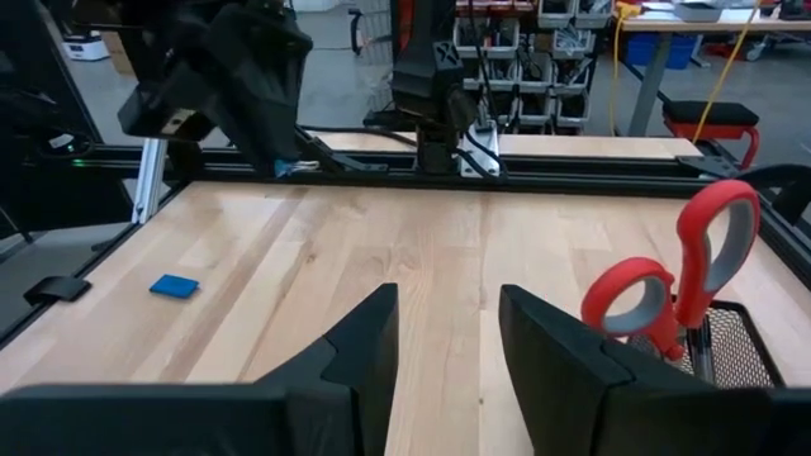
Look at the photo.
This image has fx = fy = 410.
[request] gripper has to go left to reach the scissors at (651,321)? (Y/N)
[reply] N.
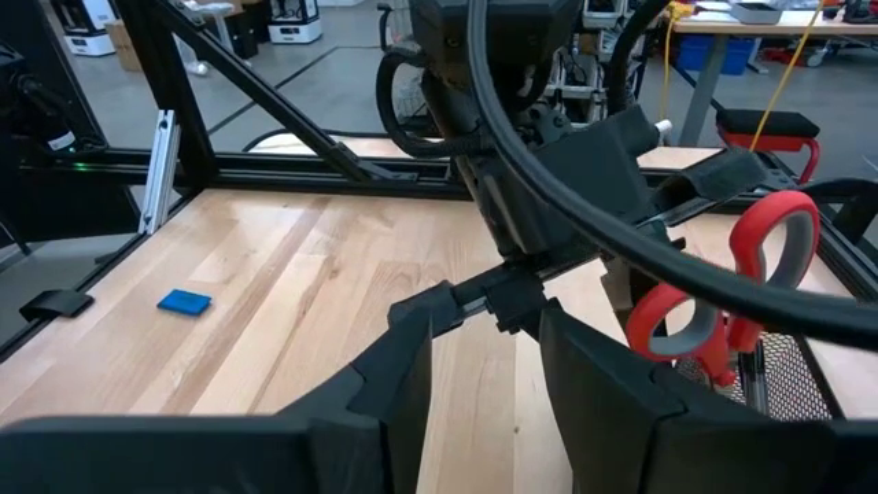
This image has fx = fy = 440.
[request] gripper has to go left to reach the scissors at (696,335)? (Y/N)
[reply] N.
